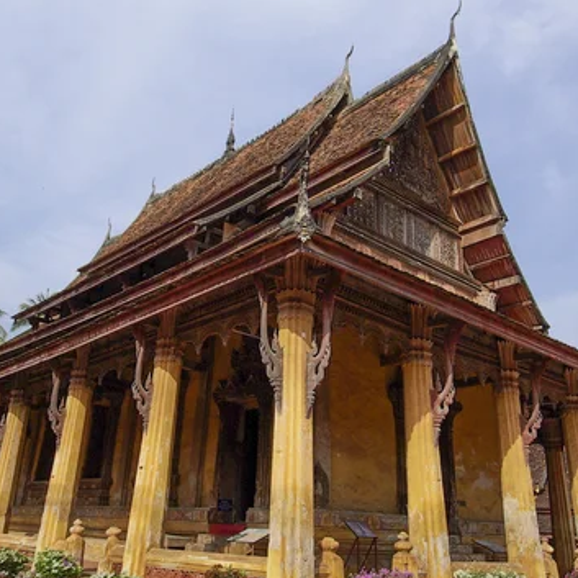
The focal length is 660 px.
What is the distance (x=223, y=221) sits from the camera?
11.9 metres

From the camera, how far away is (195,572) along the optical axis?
831cm

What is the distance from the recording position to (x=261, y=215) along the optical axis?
11.4 m

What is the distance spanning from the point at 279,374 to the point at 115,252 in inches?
330

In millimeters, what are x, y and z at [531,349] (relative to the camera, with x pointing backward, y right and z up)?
(-10703, 3888, -961)

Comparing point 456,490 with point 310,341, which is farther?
point 456,490

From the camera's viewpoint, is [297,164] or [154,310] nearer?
[154,310]

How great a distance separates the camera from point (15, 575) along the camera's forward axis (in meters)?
11.2

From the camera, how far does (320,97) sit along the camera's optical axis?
1515cm

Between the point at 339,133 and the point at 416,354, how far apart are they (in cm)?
549

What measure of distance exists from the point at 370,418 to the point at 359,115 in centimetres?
605

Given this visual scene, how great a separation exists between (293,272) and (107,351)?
5641mm

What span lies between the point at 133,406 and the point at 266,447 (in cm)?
386

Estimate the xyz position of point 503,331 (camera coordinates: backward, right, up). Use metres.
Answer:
(-9.90, 3.19, -0.62)

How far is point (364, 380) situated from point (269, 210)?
3.53 metres

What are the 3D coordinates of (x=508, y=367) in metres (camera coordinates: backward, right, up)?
(-11.23, 3.69, -1.31)

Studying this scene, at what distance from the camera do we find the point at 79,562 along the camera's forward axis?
10.1m

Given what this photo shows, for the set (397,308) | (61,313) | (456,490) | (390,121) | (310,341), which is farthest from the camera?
(61,313)

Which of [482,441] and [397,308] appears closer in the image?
[397,308]

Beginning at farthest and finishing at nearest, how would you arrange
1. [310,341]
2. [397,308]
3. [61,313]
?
[61,313] → [397,308] → [310,341]

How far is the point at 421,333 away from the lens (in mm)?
9536

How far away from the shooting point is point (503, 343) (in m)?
11.3

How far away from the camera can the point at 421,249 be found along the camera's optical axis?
1263 cm
